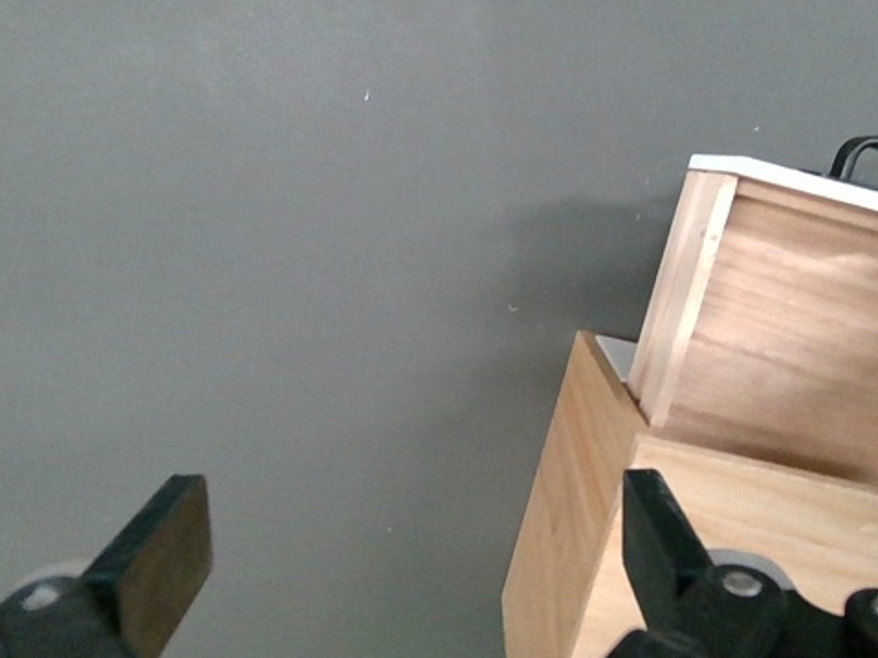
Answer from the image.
**Question:** Relative to my fingertips, how far to the side is the black handle? Use a full sentence.
**Answer:** To line the gripper up with the black handle, it needs to move 232 millimetres to the right.

**Question:** Along the direction of approach, how far does the black handle lie ahead of the tips? Use a full sentence.
**Answer:** The approach depth from the fingertips to the black handle is about 255 millimetres.

**Question:** Tell me whether the black handle is above or below the gripper axis in the wrist view, and how far. Use a full sentence.
**Answer:** To bring the jaws onto the black handle vertically in the wrist view, the gripper should travel 95 millimetres up.

